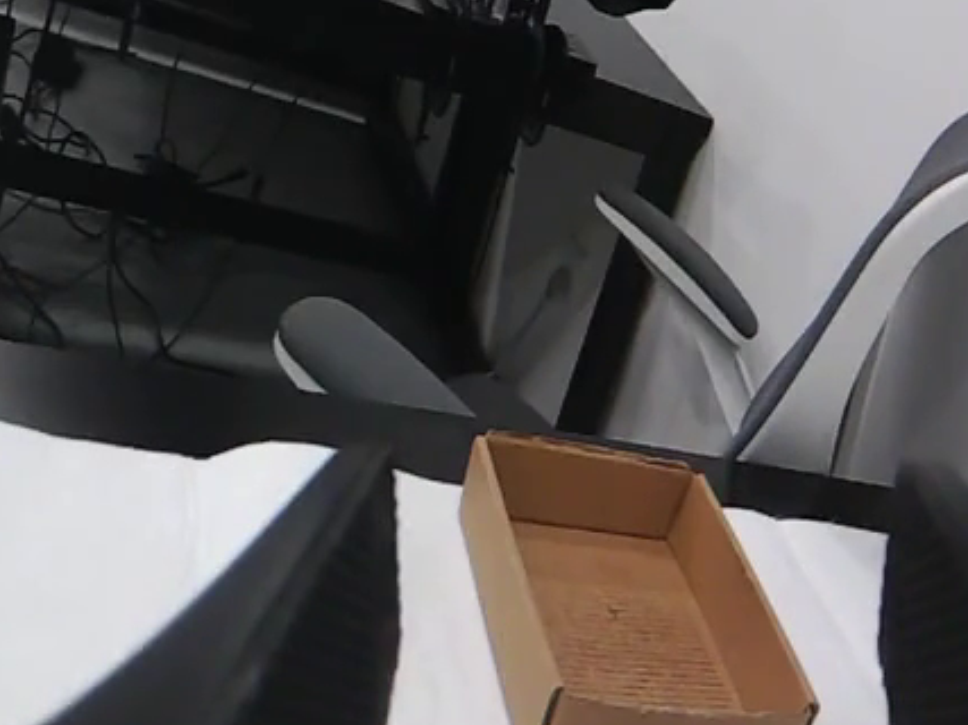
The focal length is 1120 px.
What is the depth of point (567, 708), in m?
0.375
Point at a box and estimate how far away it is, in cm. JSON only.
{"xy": [590, 705], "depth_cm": 37.6}
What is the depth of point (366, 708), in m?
0.110
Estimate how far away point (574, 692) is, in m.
0.413
